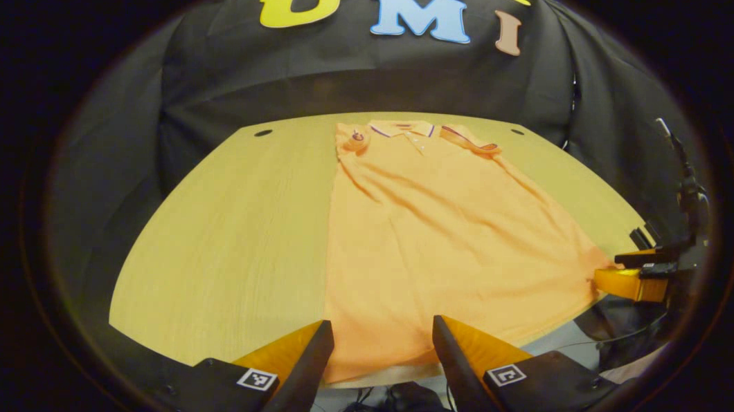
Q1. Please report how much more distance separates the camera from the surface at x=247, y=125 than from the surface at x=235, y=287. Report lengths in centimeters.
A1. 57.9

Q2. Please report how much more distance separates the camera from the wooden table at x=235, y=247 than from the surface at x=479, y=343. Report lengths in centimeters.
A2. 13.4

Q3. Please report how much more distance separates the camera from the surface at x=346, y=187 than from the orange shirt at x=435, y=247. Report lengths in centimeters.
A3. 9.1

Q4. Please report how much more distance separates the camera from the surface at x=417, y=105 than from the surface at x=365, y=254. Report lengths in centimeters.
A4. 52.3

Q5. From where this photo was taken, how far away is the surface at x=543, y=140? Report lengths in centimeters.
A5. 61.5

Q6. Report the point-to-point distance between the wooden table at x=235, y=247 and the orange shirt at x=435, y=247. Report lengths in centimeters.
A6. 22.6

Q7. Measure the surface at x=235, y=287 to the surface at x=417, y=105, straight line. Report lengths in centimeters.
A7. 83.0

